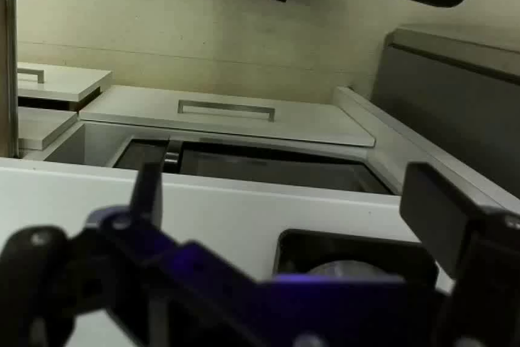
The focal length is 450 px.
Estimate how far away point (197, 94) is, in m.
1.360
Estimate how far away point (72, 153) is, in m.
0.946
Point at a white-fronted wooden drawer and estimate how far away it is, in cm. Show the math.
Position in the image: (132, 105)
Opposite edges: (92, 102), (360, 127)
Size in the image = √((360 − 92)² + (127 − 102)²) = 269 px
Actual size ≈ 70.2 cm
Distance = focal length × actual size ÷ size in the image = 450 × 70.2 ÷ 269 = 117.4 cm
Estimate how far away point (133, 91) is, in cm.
132.9
